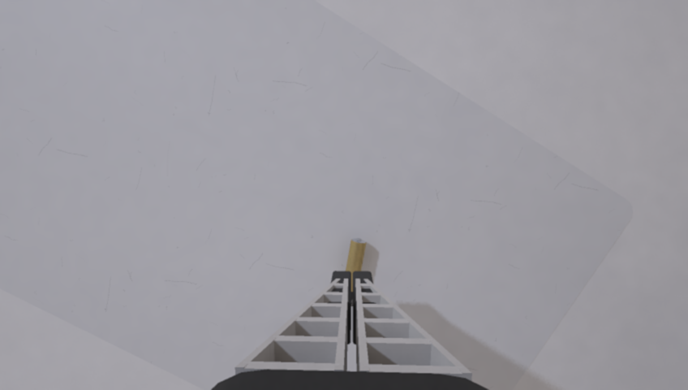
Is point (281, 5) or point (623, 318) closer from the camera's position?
point (281, 5)

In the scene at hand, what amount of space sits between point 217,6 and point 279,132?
0.280 feet

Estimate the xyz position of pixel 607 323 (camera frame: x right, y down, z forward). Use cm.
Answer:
(19.3, 9.4, 18.6)

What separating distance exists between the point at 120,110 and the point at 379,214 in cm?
18.1

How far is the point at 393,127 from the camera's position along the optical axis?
16.8cm

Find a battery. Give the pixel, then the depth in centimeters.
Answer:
[355,258], 16.5 centimeters

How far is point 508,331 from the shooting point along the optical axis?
18.4 centimetres

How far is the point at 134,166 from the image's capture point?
16.7 cm

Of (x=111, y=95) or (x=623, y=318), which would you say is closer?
(x=111, y=95)

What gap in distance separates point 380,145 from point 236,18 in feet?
0.397

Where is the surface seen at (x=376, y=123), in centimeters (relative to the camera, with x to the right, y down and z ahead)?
(2.1, -4.7, 16.7)

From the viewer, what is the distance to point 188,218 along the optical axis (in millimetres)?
171

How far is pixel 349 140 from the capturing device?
16.8cm

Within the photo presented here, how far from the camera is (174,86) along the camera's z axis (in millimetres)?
162

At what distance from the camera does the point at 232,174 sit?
168 millimetres

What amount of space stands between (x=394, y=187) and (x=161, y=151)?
0.512 feet

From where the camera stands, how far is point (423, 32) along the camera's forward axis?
0.163m
